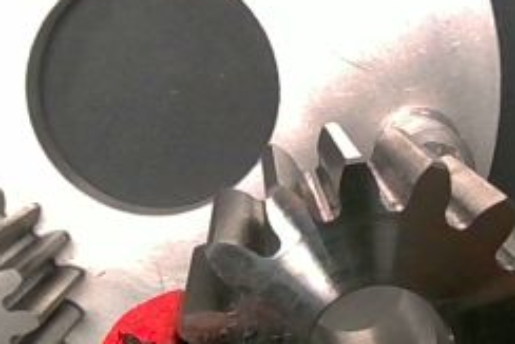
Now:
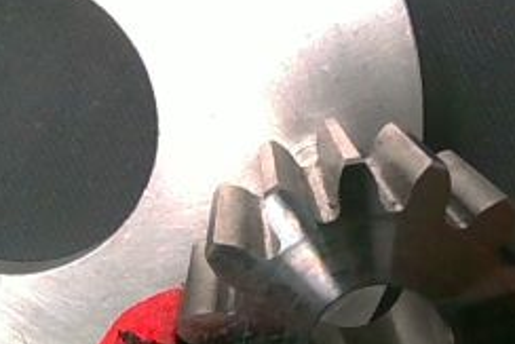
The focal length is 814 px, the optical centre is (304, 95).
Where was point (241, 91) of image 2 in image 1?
[350, 68]
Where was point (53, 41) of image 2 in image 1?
[190, 22]
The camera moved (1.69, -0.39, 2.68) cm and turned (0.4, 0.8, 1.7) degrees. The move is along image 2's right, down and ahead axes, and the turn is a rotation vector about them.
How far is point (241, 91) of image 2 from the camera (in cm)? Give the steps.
Match in image 1: (350, 68)
Lens distortion: small
Without the rotation = (350, 68) rotated by (-0.4, -0.8, -1.7) degrees = (338, 73)
Disparity in x = 338 - 241 = 97 px
Pixels from centre = 338 - 304 = 34 px
Depth = (focal length * move right - pixels from centre * move ahead) / disparity = (814 * 1.69 - 34 * 2.68) / 97 = (1375.66 - 91.12) / 97 = 1284.54 / 97 = 13.2 cm
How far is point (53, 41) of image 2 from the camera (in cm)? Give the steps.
Match in image 1: (190, 22)
Lens distortion: small
Without the rotation = (190, 22) rotated by (-0.4, -0.8, -1.7) degrees = (176, 31)
Disparity in x = 176 - 53 = 123 px
Pixels from centre = 176 - 304 = -128 px
Depth = (focal length * move right - pixels from centre * move ahead) / disparity = (814 * 1.69 - (-128) * 2.68) / 123 = (1375.66 - (-343.04)) / 123 = 1718.7 / 123 = 14.0 cm
